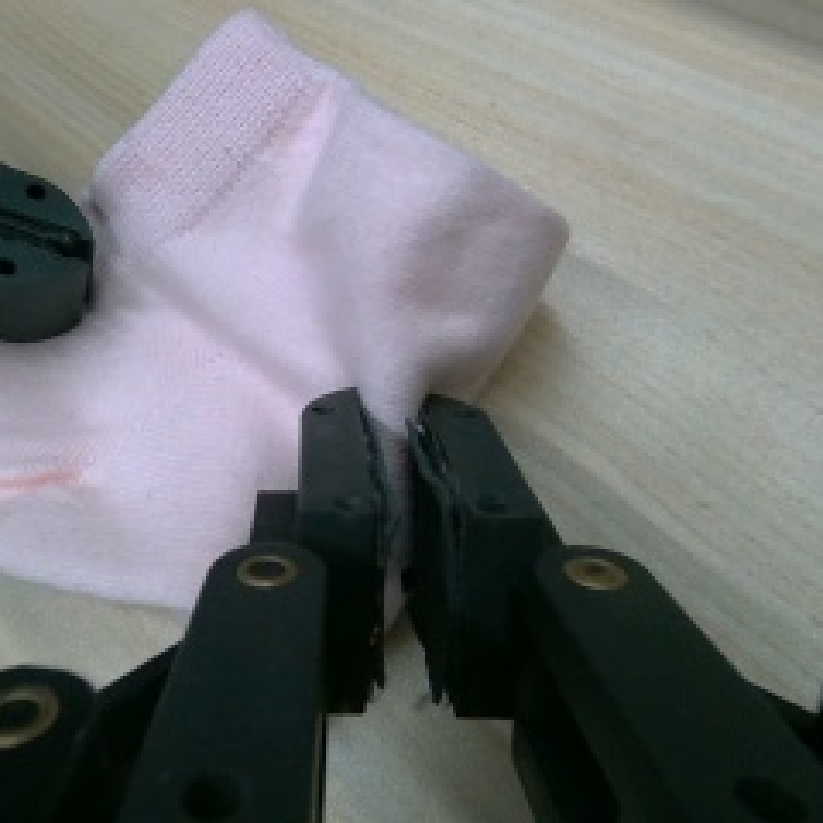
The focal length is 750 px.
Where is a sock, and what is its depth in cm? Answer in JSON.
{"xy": [269, 293], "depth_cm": 10.0}
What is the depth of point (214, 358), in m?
0.107
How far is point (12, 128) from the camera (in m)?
0.180
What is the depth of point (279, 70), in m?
0.099
